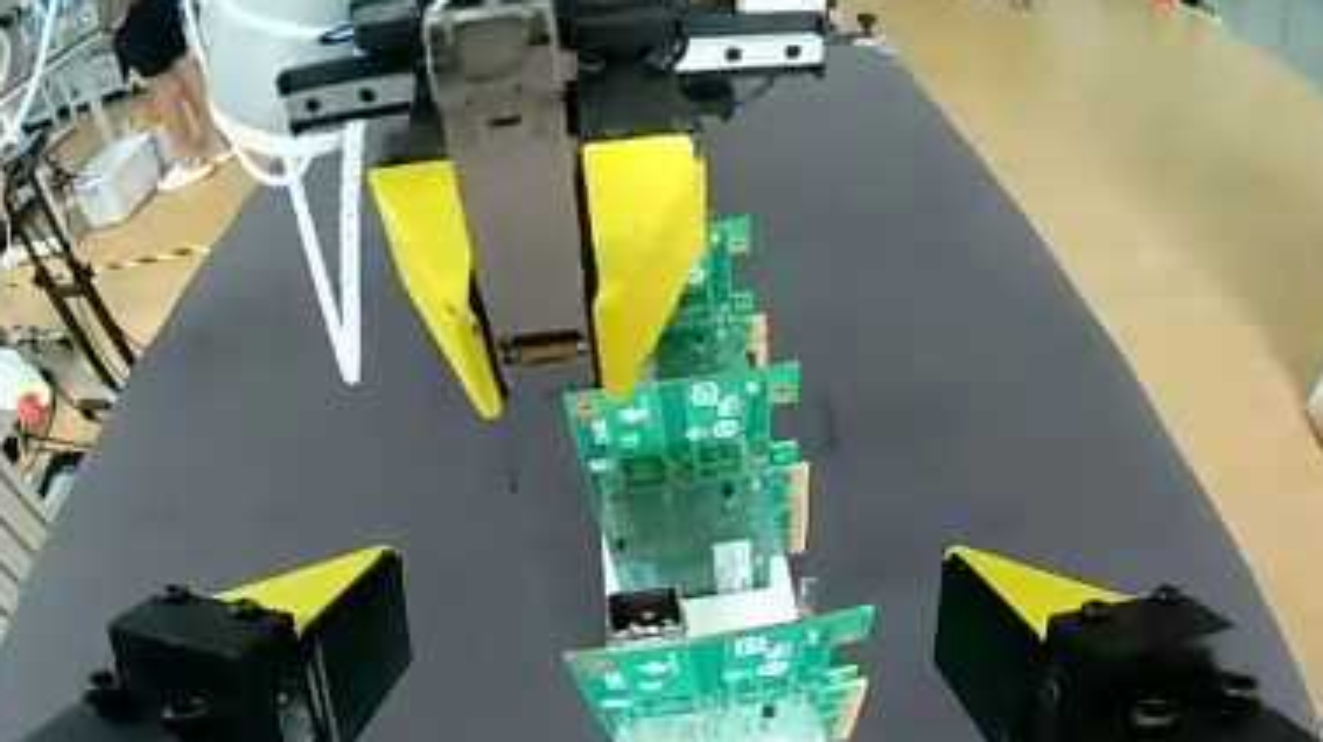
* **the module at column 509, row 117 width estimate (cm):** 1.4
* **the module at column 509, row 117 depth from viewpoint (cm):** 8.0
